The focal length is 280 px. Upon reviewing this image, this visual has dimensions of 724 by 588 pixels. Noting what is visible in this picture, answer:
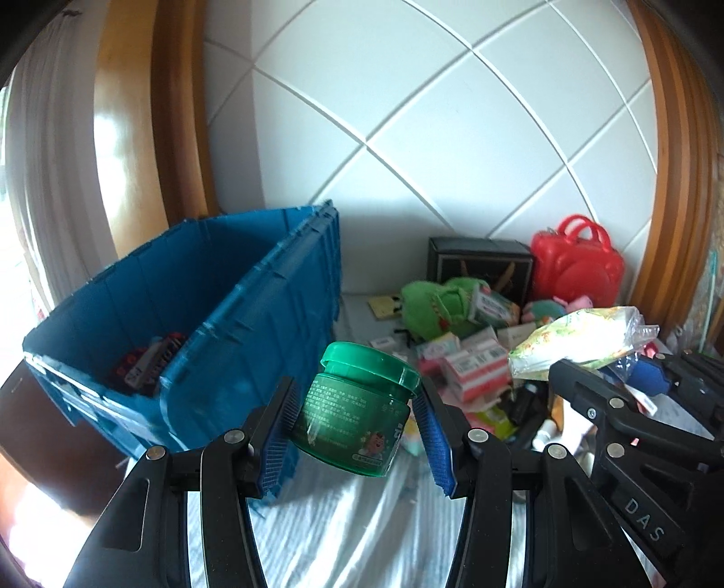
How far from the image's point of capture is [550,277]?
58.9 centimetres

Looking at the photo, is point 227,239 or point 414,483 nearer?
point 414,483

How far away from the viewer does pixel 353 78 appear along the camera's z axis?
539mm

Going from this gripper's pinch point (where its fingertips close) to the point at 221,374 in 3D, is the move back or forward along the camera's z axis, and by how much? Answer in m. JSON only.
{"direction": "forward", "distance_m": 0.048}

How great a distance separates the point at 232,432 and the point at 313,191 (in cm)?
74.1

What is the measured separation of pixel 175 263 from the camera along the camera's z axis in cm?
57.1

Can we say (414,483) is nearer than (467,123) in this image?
Yes

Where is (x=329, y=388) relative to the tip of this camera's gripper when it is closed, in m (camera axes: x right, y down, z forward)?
(-0.009, -0.008, -0.040)

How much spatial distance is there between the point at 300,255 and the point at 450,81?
2.069ft

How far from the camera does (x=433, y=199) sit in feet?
2.294

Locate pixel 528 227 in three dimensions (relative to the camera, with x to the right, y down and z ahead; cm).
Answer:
(51.4, -24.3, 69.6)

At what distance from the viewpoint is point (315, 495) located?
34.5 cm

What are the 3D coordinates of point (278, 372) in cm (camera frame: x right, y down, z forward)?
(-8.0, 6.5, 27.5)

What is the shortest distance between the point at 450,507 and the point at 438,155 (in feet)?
2.513

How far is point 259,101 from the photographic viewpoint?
0.579 metres

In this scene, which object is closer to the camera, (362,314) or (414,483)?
(414,483)

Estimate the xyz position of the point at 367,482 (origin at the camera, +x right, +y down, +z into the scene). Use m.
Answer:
(0.016, 0.258, 0.357)

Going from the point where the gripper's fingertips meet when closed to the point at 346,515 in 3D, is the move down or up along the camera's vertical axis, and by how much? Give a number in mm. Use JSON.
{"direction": "down", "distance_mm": 254}

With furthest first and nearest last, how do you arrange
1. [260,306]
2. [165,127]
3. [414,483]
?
[165,127] > [414,483] > [260,306]

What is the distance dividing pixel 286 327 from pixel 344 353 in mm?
212

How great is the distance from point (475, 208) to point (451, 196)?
0.079 meters

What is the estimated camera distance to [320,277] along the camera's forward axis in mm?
443

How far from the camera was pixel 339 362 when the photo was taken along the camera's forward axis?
3.79 inches

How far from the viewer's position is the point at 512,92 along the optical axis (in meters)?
0.495

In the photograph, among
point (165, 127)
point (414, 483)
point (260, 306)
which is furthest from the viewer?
point (165, 127)

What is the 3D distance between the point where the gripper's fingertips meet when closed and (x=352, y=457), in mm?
52

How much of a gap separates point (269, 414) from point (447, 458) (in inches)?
2.35
